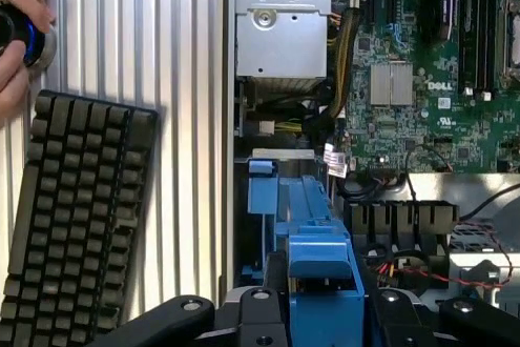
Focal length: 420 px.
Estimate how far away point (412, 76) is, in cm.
43.1
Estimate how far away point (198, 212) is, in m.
0.46
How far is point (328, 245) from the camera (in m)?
0.13
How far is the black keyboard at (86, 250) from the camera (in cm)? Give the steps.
Actual span: about 12.1 cm
Edges: (13, 237), (128, 258)
Span in the image = sqrt((128 - 13)^2 + (258 - 237)^2) = 117 px
Depth = focal length * actual span / span in the image = 420 * 12.1 / 117 = 43.4 cm
